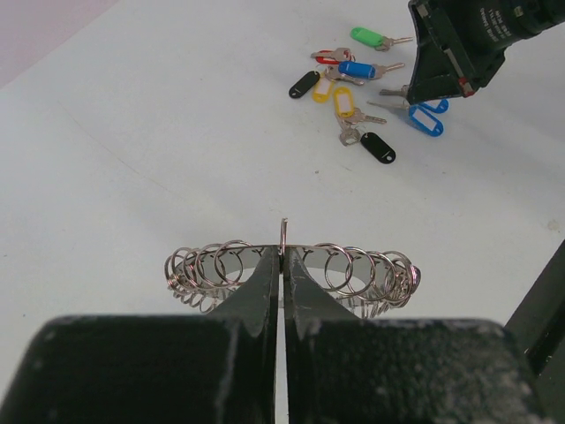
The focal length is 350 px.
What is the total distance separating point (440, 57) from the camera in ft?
1.041

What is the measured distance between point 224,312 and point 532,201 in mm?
404

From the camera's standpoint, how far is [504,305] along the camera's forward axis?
33.3 centimetres

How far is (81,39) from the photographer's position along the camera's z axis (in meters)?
0.522

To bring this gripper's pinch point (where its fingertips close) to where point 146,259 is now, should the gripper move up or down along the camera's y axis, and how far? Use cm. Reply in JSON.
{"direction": "down", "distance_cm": 3.2}

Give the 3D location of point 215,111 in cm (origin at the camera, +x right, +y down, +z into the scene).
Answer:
(-9.1, -13.4, 44.9)

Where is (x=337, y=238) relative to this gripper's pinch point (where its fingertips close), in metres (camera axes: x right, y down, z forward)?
(0.058, 0.008, 0.222)

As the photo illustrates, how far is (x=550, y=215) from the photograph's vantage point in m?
0.361

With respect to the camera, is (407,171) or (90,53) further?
(90,53)

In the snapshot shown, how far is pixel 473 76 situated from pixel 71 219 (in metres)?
0.456

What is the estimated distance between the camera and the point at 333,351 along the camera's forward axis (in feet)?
0.108

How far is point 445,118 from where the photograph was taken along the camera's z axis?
0.415 m

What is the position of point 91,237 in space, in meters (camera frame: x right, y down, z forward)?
(-0.225, 0.026, 0.397)

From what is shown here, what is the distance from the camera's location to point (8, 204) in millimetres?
424

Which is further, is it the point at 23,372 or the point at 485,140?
the point at 485,140

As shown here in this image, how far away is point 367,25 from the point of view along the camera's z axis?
0.482 meters

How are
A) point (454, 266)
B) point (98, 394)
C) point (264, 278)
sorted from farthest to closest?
point (454, 266), point (264, 278), point (98, 394)

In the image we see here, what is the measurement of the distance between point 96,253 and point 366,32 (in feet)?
1.469

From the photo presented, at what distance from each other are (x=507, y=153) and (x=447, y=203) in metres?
0.098

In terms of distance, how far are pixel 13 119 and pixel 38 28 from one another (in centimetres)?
13.7

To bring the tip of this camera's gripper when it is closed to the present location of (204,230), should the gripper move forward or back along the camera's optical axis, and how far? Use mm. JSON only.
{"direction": "forward", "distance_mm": 239}

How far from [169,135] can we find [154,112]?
45 millimetres

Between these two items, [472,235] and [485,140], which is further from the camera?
[485,140]

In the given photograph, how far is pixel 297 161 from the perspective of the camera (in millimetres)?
411

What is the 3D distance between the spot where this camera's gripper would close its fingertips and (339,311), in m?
0.070

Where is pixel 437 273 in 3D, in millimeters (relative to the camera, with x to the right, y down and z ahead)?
(155, 60, 350)

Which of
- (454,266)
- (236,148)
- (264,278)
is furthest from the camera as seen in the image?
(236,148)
